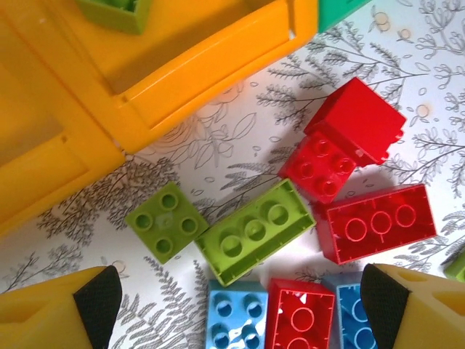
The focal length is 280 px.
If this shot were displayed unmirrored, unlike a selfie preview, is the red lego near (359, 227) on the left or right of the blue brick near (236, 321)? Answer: Right
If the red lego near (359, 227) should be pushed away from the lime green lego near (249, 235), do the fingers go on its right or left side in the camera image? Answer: Left
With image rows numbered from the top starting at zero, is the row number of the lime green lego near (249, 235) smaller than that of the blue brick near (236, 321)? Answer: Yes
